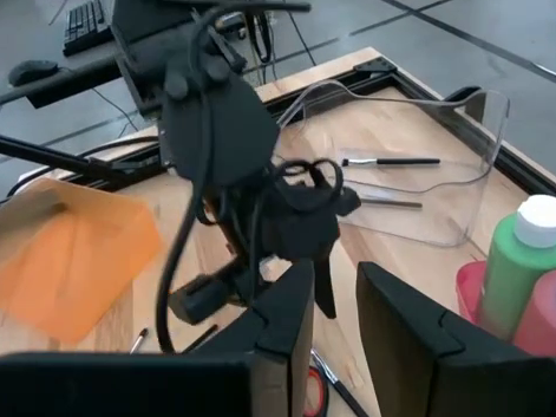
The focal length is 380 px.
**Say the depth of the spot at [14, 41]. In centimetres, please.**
369.9 cm.

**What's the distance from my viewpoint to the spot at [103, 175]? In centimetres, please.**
64.5 cm.

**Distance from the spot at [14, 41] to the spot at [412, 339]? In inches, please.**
183.3 in.

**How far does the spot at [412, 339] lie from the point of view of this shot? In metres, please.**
0.065 m.

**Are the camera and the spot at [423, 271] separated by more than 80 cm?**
No.

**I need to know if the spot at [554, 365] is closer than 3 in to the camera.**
Yes.

